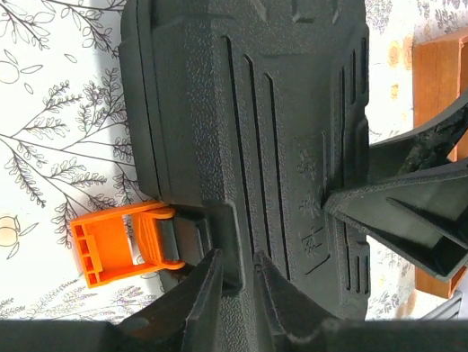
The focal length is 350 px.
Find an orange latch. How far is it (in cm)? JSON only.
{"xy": [100, 233], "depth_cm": 17.1}
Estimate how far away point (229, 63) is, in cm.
14.0
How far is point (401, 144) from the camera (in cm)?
25.1
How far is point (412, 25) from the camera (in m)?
0.387
